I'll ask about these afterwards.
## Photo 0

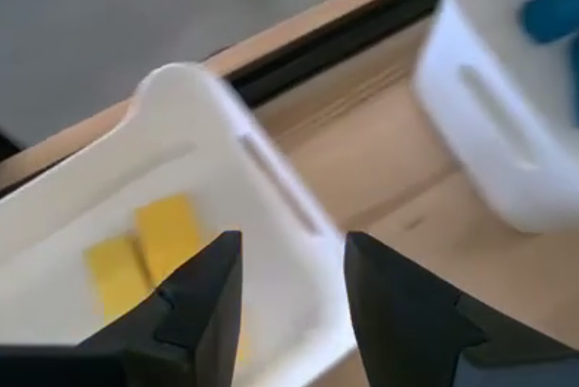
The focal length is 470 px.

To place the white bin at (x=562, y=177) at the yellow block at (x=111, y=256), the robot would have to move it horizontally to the left in the image.
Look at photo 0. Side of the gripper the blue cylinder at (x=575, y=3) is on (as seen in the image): right
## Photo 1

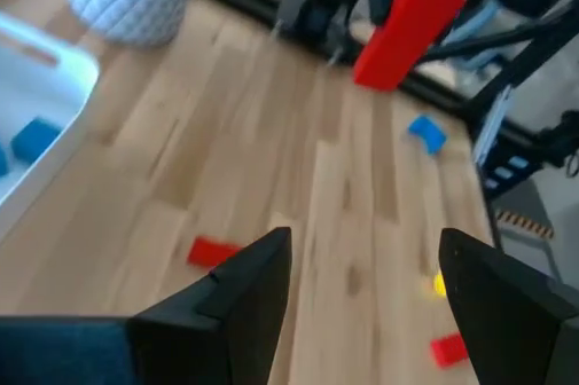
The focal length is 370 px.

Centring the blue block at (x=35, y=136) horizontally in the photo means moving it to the right.
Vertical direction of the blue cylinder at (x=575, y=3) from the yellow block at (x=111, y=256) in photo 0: up
